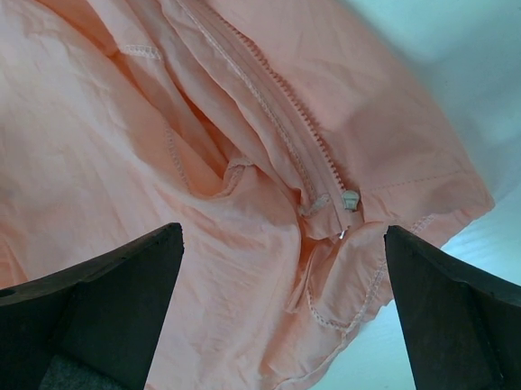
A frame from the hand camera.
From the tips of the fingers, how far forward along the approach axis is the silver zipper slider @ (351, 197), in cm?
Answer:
4.8 cm.
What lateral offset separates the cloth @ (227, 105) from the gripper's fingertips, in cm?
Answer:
3.4 cm to the left.
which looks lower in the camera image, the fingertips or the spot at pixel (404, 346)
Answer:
The spot at pixel (404, 346).
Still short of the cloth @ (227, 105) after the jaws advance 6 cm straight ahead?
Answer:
Yes.
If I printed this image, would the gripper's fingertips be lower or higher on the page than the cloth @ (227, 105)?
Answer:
Lower.
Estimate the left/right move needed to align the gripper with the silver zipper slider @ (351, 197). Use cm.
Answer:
3.8 cm to the right.
